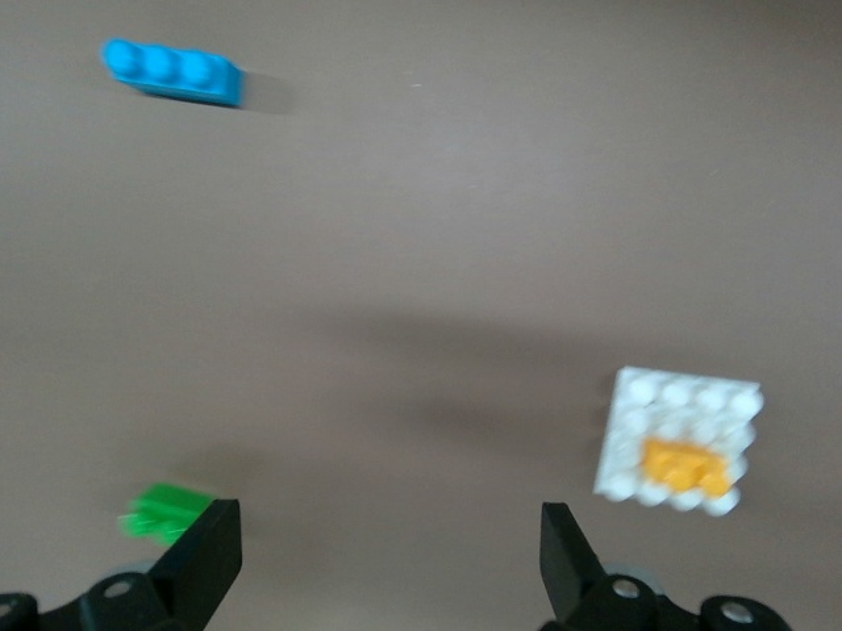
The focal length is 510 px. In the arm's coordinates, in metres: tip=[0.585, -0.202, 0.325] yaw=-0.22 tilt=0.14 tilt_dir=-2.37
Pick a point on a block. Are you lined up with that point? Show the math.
Block: pixel (162, 71)
Going straight down, the gripper lands at: (440, 316)
Offset right in the picture ≈ -0.225 m
Offset up in the picture ≈ 0.216 m
Picture right, in the arm's axes = (cos(yaw), sin(yaw)) = (cos(-0.22), sin(-0.22)) = (0.976, -0.218)
Picture up, in the arm's axes = (-sin(yaw), cos(yaw)) = (0.218, 0.976)
Move = offset right × picture right + offset up × picture up = -0.225 × (0.976, -0.218) + 0.216 × (0.218, 0.976) = (-0.173, 0.260) m
New position = tip + move = (0.585, -0.202) + (-0.173, 0.260) = (0.412, 0.058) m
Distance to move = √((-0.173)² + 0.260²) = 0.312 m
Lined up (within 0.02 m)? 0.312 ≥ 0.02, so no
